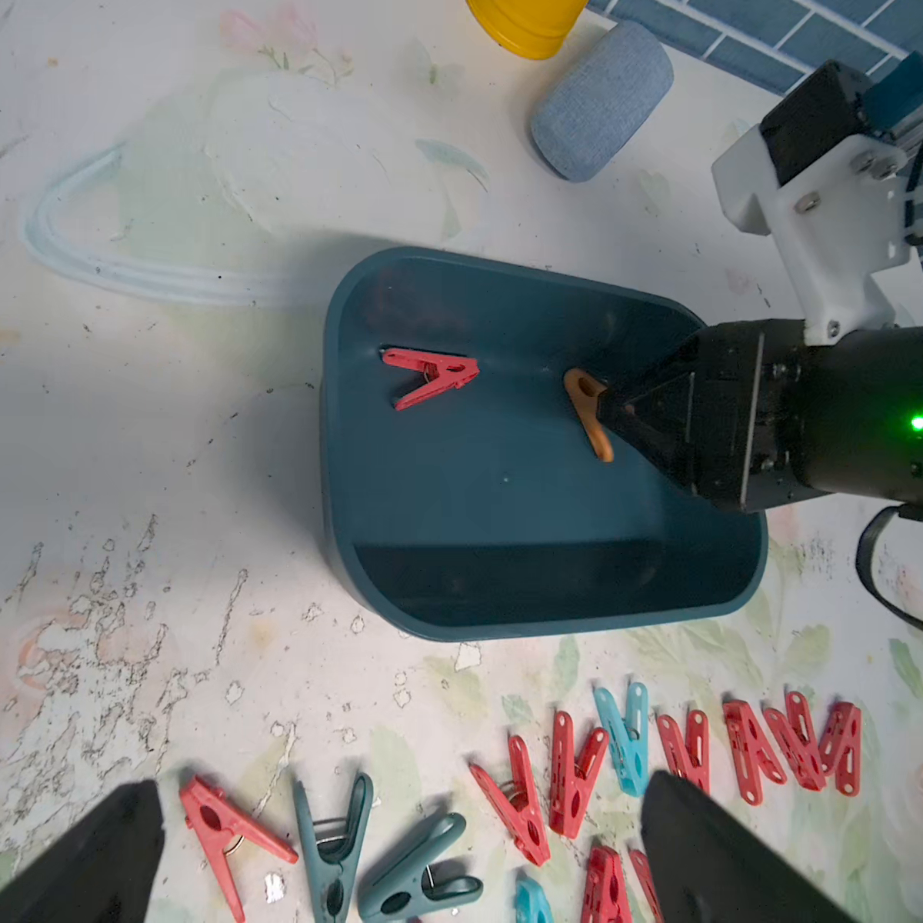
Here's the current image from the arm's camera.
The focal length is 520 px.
Is the gripper's horizontal pixel coordinate larger or smaller than the light blue clothespin at <629, 735>'s, when x is measured from the right edge of the camera image?
larger
Would the light blue clothespin at <629, 735> sit on the right once the photo is rotated through 180 degrees?
no
